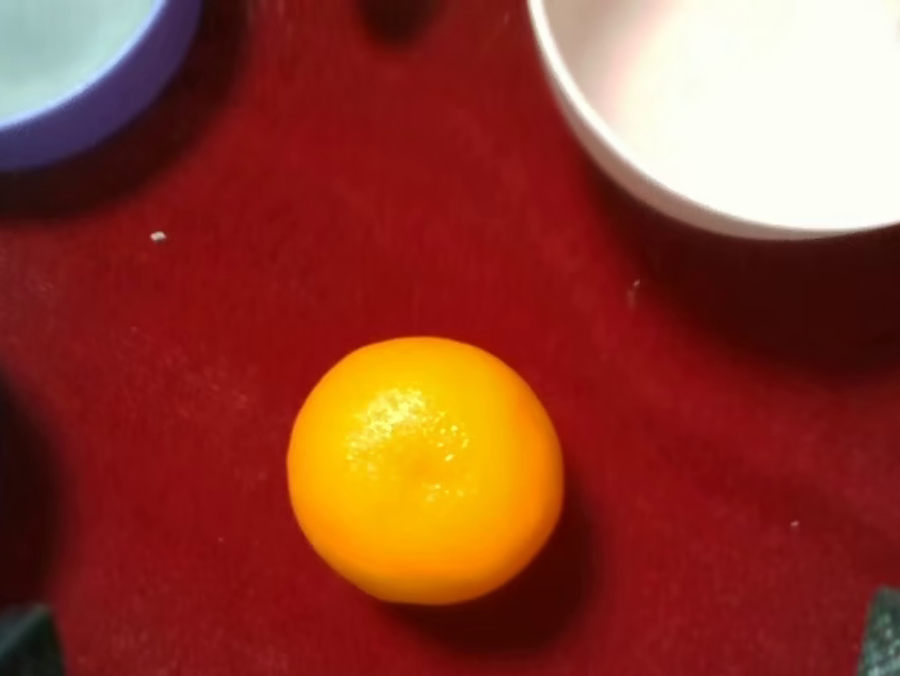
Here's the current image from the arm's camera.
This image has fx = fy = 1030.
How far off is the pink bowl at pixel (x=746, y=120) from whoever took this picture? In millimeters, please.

343

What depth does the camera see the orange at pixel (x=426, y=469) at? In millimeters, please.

260

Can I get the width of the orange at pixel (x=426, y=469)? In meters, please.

0.074

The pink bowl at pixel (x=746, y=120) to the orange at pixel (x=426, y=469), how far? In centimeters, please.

17.3

